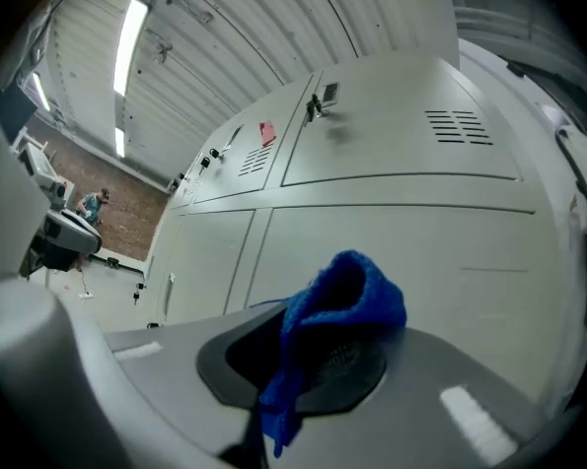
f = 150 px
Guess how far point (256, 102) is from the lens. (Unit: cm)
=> about 41.1 centimeters
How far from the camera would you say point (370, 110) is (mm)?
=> about 149 millimeters
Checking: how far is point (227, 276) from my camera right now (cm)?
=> about 17.6 centimeters
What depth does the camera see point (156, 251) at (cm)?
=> about 41.9 centimeters
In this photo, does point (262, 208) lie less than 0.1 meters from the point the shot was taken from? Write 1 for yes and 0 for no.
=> 0
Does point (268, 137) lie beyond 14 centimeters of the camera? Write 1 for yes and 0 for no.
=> 1
